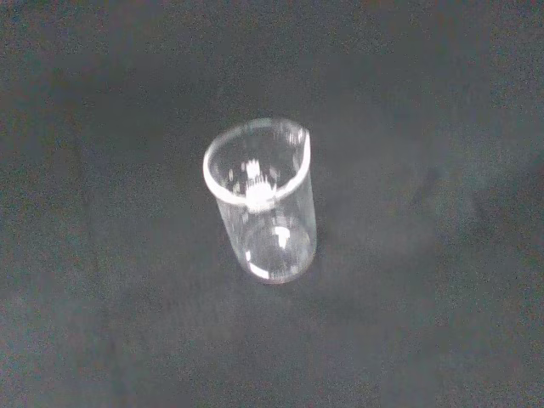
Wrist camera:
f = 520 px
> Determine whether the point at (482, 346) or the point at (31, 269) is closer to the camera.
the point at (482, 346)
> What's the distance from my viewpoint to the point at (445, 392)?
25.6 cm
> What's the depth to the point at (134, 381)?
28.1 cm
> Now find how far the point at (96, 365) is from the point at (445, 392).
18.5 cm
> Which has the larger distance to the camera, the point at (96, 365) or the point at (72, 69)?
the point at (72, 69)
